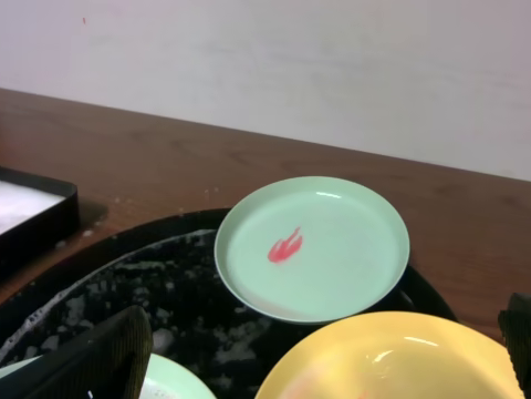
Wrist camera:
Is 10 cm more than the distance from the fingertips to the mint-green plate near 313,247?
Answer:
No
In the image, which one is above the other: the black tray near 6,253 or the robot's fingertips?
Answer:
The black tray near 6,253
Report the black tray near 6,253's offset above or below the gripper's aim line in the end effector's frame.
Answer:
Down 10.7 cm
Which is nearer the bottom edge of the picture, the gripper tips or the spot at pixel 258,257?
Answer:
The gripper tips
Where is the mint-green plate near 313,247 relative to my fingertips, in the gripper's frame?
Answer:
Left 0.4 cm / down 12.3 cm / forward 23.5 cm
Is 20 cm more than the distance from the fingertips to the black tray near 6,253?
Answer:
No
